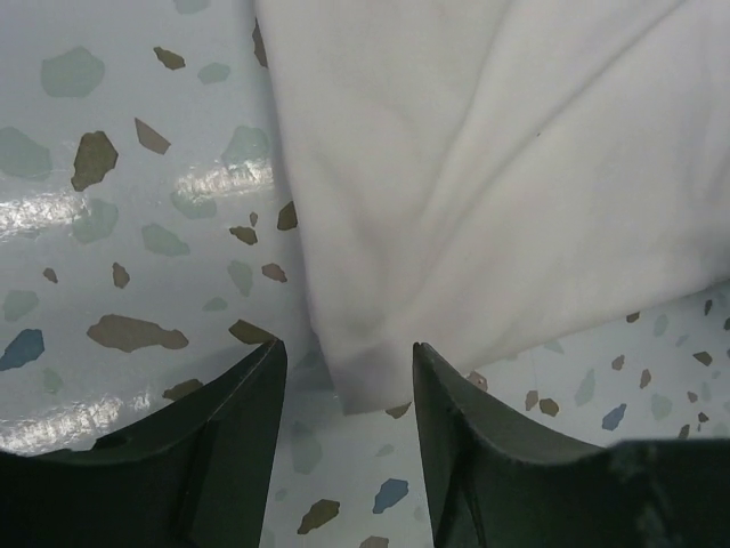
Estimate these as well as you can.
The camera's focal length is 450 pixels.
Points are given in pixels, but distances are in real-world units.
A straight line from the spot at x=610, y=188 to the spot at x=590, y=409 would be 12 centimetres long.
The depth of the spot at x=370, y=488 is 19 centimetres.
The spot at x=590, y=409 has a depth from the camera of 23 centimetres.
In this image, the depth of the spot at x=128, y=45 is roughly 15 centimetres.
